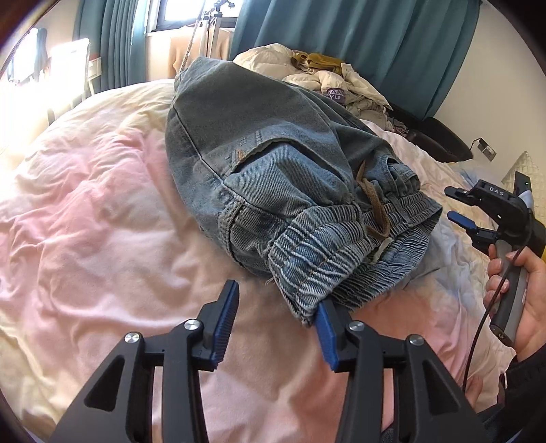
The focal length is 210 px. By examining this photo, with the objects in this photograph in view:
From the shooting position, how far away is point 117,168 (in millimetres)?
211

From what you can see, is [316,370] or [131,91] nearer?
[316,370]

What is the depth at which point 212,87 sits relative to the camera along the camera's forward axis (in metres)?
0.201

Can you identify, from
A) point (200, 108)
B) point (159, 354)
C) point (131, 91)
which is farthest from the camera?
point (131, 91)

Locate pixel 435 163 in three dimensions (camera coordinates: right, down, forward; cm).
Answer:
(57.9, -24.4, 54.2)

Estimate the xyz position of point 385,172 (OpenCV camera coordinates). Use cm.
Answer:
(16.9, -8.9, 26.9)

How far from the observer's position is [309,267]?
11.7 centimetres

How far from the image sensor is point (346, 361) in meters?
0.062

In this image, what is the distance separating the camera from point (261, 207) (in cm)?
13.9

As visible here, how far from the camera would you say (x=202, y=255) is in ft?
0.634

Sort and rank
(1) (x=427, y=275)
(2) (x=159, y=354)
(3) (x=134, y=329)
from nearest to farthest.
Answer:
(2) (x=159, y=354) → (3) (x=134, y=329) → (1) (x=427, y=275)

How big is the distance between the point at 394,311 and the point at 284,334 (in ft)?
0.462

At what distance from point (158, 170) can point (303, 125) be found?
19.3cm

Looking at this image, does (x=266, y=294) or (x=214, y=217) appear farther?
(x=266, y=294)

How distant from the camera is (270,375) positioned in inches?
5.65

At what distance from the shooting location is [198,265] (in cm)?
18.5

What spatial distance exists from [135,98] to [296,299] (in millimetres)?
486

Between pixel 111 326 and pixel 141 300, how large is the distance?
0.127ft

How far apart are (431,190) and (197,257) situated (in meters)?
0.574

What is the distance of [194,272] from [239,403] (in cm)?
12.3

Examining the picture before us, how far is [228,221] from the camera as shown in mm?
147

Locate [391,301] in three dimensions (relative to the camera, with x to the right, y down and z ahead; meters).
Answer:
(0.145, 0.083, 0.214)

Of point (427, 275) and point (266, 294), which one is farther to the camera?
point (427, 275)
